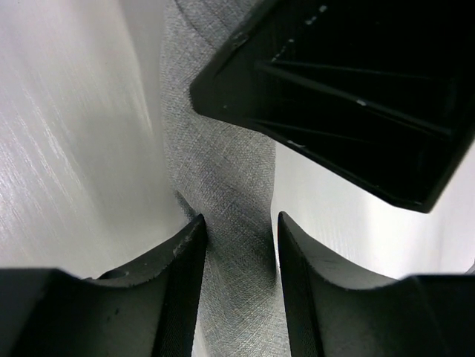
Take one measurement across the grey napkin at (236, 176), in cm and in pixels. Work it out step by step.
True span ≈ 4.7 cm
Opposite edges: (172, 181), (273, 174)
Span in the image = √((273 − 172)² + (181 − 174)²) = 101 px
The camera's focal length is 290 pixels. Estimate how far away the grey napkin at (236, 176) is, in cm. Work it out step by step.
Distance = focal length × true span ÷ span in the image = 290 × 4.7 ÷ 101 = 13.5 cm
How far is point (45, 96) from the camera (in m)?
0.10
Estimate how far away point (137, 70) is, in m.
0.12
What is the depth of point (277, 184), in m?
0.17
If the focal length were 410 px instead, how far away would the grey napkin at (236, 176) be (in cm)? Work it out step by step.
Distance = focal length × true span ÷ span in the image = 410 × 4.7 ÷ 101 = 19.1 cm
